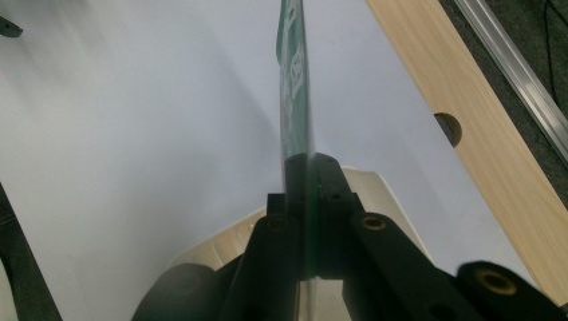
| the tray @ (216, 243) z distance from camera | 0.334 m. |
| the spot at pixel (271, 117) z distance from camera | 0.351 m. |
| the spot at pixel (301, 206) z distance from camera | 0.084 m. |
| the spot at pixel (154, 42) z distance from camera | 0.360 m. |
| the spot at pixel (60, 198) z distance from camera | 0.349 m. |
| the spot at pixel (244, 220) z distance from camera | 0.334 m. |
